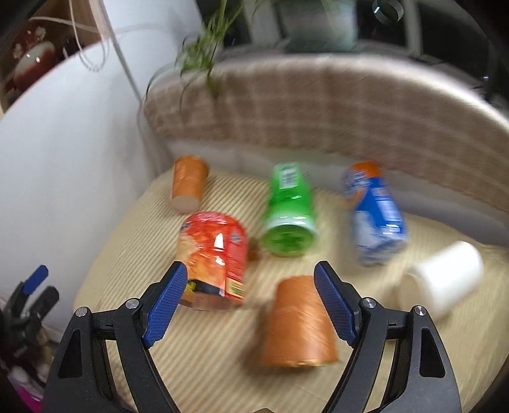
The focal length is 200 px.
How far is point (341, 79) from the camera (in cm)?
16.9
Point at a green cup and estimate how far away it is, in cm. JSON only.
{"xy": [288, 213], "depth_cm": 20.2}
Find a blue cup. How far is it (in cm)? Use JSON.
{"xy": [375, 216], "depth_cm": 17.2}
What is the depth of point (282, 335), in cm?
12.9
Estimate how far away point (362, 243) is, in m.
0.177
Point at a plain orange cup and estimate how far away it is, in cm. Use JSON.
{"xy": [297, 324], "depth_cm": 13.2}
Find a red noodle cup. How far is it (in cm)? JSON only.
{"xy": [213, 257], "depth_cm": 18.0}
